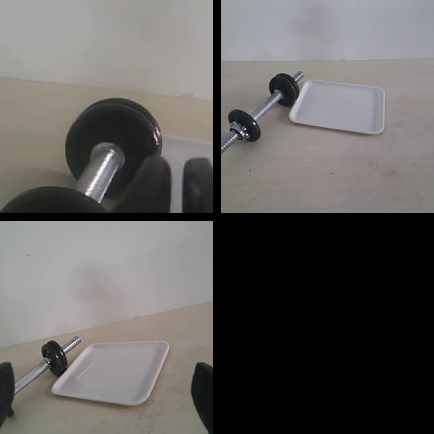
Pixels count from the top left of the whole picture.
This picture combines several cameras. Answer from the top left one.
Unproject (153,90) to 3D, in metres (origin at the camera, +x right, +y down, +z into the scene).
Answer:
(0.071, -0.025, 0.764)

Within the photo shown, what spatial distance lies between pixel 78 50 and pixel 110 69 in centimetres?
5.6

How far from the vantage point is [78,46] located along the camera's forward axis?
27.81 inches

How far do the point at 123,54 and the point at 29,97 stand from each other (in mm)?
148

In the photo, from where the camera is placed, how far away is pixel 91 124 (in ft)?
1.602

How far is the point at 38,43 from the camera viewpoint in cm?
69.4

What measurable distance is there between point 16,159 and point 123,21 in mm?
261

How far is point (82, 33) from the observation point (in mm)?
697

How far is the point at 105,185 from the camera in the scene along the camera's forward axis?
1.418 feet

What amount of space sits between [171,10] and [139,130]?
0.278m

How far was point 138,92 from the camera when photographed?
29.91 inches

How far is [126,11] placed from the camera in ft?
2.267

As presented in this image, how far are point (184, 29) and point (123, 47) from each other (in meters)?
0.093

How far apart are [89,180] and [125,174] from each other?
0.074 metres

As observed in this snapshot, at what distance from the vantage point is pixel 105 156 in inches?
18.36

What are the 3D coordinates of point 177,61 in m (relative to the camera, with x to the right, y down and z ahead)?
(0.106, -0.067, 0.745)

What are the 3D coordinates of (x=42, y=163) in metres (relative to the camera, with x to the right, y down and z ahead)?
(-0.064, 0.058, 0.537)

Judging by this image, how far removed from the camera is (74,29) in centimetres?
69.3
